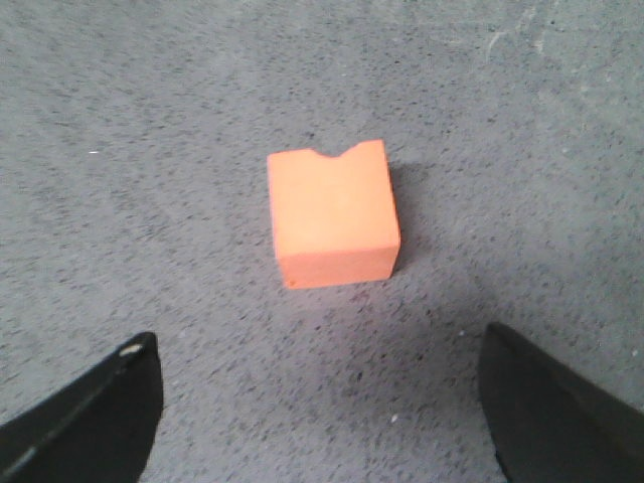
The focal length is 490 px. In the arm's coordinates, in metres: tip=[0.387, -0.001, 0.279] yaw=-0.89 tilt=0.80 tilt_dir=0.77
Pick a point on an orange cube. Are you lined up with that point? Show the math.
Orange cube: pixel (336, 231)
Going straight down, the gripper lands at: (357, 416)
Gap right in the picture ≈ -0.003 m
Gap up in the picture ≈ 0.079 m
Picture right, in the arm's axes = (cos(yaw), sin(yaw)) = (cos(-0.89), sin(-0.89)) = (0.629, -0.777)
Picture up, in the arm's axes = (-sin(yaw), cos(yaw)) = (0.777, 0.629)
Move = gap right · picture right + gap up · picture up = -0.003 · (0.629, -0.777) + 0.079 · (0.777, 0.629) = (0.059, 0.052) m
Goal = tip + move = (0.387, -0.001) + (0.059, 0.052) = (0.446, 0.051) m
Length of the move = √(0.059² + 0.052²) = 0.079 m
Lined up (within 0.02 m)? 0.079 ≥ 0.02, so no
